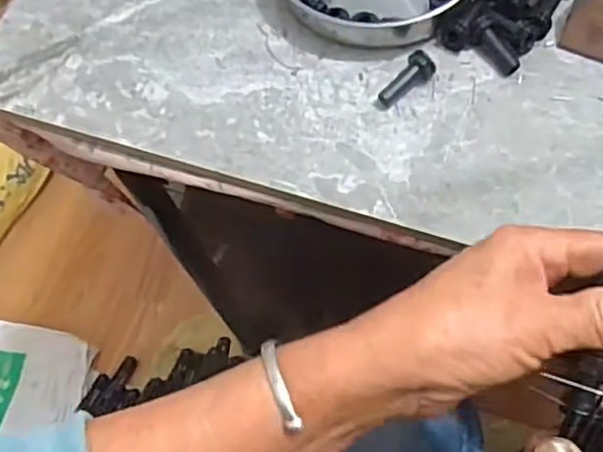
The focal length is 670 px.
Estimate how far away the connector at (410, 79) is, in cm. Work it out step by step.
Edges: (426, 53), (381, 108)
Physical span ≈ 4.3 cm
Apparent span = √((426 − 381)² + (108 − 53)²) = 71 px
Depth = focal length × physical span / apparent span = 670 × 4.3 / 71 = 40.6 cm
